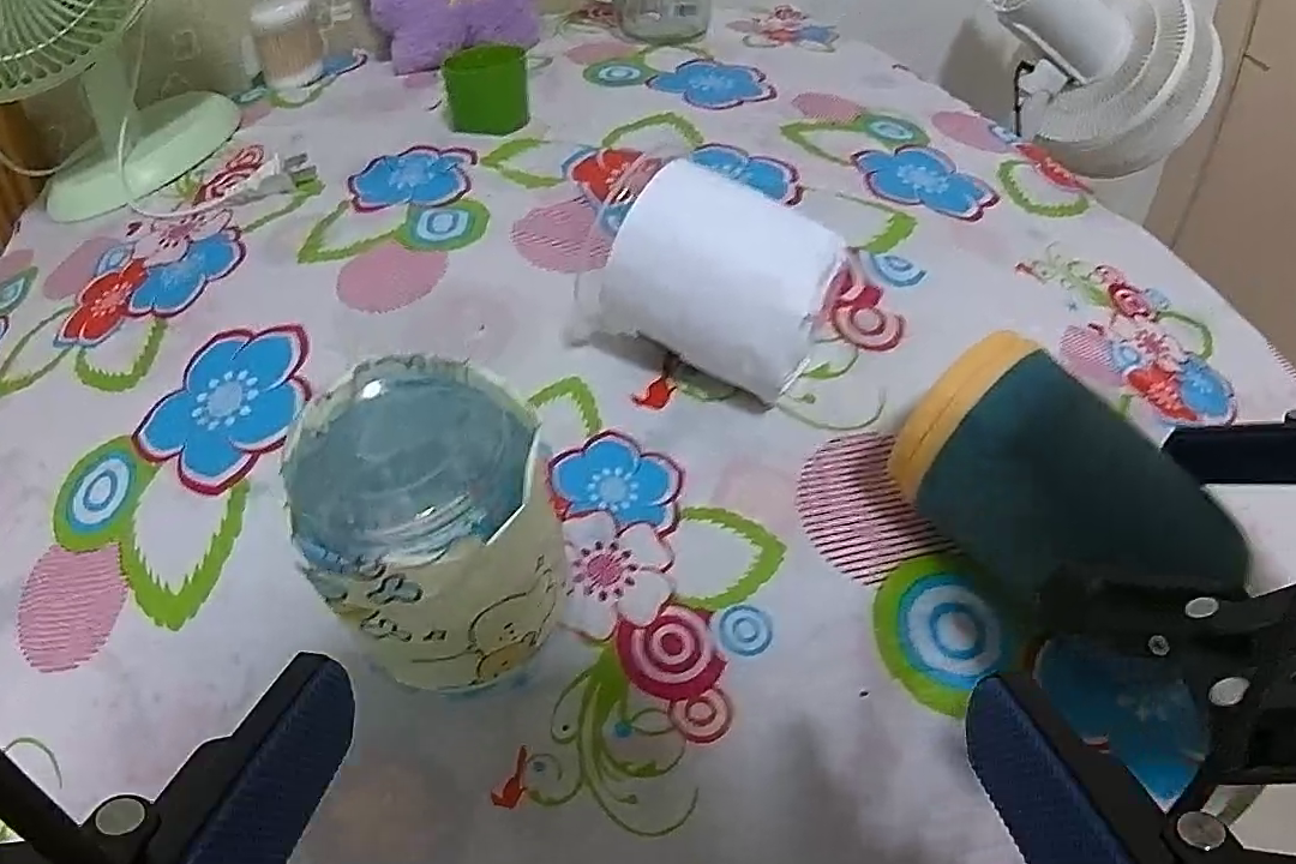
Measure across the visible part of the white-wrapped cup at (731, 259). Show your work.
Real size ≈ 6.3 cm
Edges: (691, 366), (758, 192)
Apparent size = √((758 − 691)² + (366 − 192)²) = 186 px
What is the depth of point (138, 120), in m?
0.417
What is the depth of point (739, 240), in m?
0.227
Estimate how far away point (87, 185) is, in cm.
38.6
